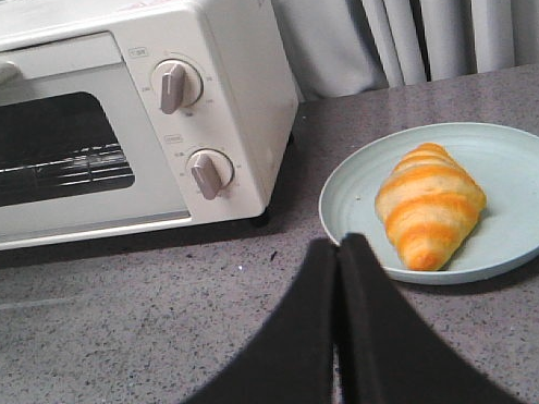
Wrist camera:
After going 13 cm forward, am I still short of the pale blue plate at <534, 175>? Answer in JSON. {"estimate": true}
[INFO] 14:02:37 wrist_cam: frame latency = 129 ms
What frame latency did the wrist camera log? The wrist camera logged a frame latency of 129 ms.
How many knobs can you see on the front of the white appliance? Two
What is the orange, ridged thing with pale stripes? A croissant, possibly a toy
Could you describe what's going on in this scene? A white toy-like oven stands on a grey speckled surface, next to a pale round dish with a croissant on it. A dark, blurry shape that looks like part of the gripper pokes up from the bottom edge.
